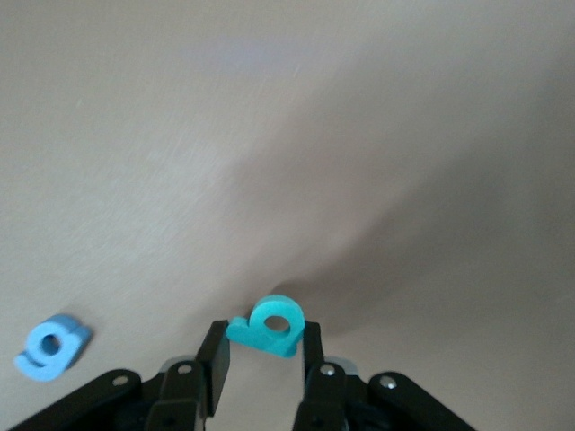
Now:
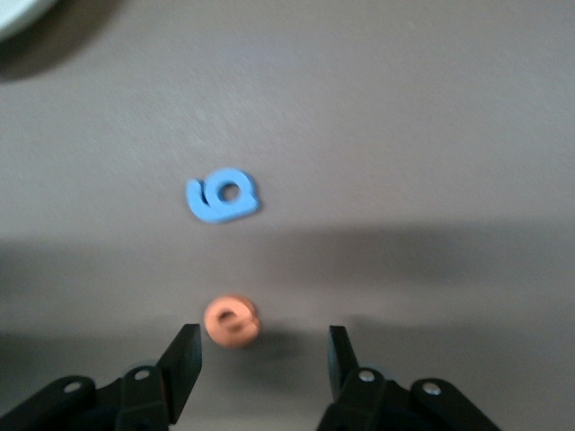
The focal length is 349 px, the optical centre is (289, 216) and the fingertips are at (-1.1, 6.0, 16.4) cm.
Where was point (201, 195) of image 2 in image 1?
[32, 362]
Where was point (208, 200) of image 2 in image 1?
[42, 361]
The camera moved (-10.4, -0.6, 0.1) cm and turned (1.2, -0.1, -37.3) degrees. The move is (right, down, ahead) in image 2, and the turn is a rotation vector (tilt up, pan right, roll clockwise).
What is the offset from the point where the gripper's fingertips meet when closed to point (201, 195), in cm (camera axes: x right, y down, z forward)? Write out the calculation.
Match in image 1: (32, 362)
Lens distortion: small
Corrected for the turn = (32, 362) rotated by (-1.2, 0.1, 37.3) degrees = (-6, 183)
Parallax in x = -6 − 201 = -207 px
Pixels from centre = -6 − 289 = -295 px
Depth = (focal length × move right − pixels from centre × move ahead) ÷ parallax = (349 × (-10.4) − (-295) × 0.1) ÷ (-207) = (-3629.6 − (-29.5)) ÷ (-207) = -3600.1 ÷ (-207) = 17.4 cm
Right of the camera = (x − centre x) × depth ÷ focal length = (201 − 289) × 17.4 ÷ 349 = -4.4 cm
Down from the camera = (y − centre y) × depth ÷ focal length = (195 − 216) × 17.4 ÷ 349 = -1.0 cm
Offset = (right, down, depth) − fingertips = (-4.4, -1.0, 17.4) − (-1.1, 6.0, 16.4) = (-3.3, -7.0, 1.0) cm
Between the fingers? no
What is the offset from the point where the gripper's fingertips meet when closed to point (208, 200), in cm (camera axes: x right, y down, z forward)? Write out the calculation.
Match in image 1: (42, 361)
Lens distortion: small
Corrected for the turn = (42, 361) rotated by (-1.2, 0.1, 37.3) degrees = (2, 189)
Parallax in x = 2 − 208 = -206 px
Pixels from centre = 2 − 289 = -287 px
Depth = (focal length × move right − pixels from centre × move ahead) ÷ parallax = (349 × (-10.4) − (-287) × 0.1) ÷ (-206) = (-3629.6 − (-28.7)) ÷ (-206) = -3600.9 ÷ (-206) = 17.5 cm
Right of the camera = (x − centre x) × depth ÷ focal length = (208 − 289) × 17.5 ÷ 349 = -4.1 cm
Down from the camera = (y − centre y) × depth ÷ focal length = (200 − 216) × 17.5 ÷ 349 = -0.8 cm
Offset = (right, down, depth) − fingertips = (-4.1, -0.8, 17.5) − (-1.1, 6.0, 16.4) = (-3.0, -6.8, 1.1) cm
Between the fingers? no
